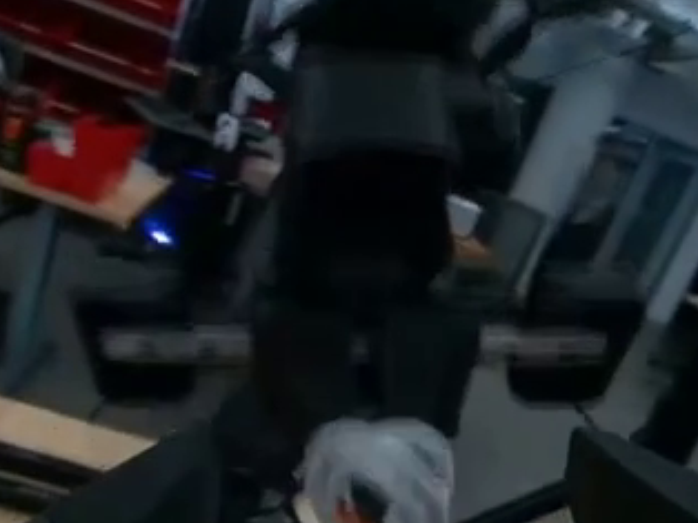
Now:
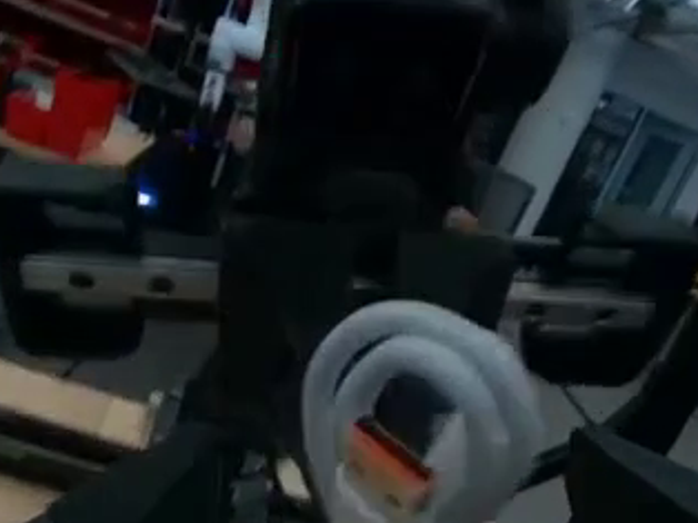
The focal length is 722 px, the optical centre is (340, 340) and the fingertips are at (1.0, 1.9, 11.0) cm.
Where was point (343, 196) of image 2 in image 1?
[345, 282]
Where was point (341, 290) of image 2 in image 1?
[343, 353]
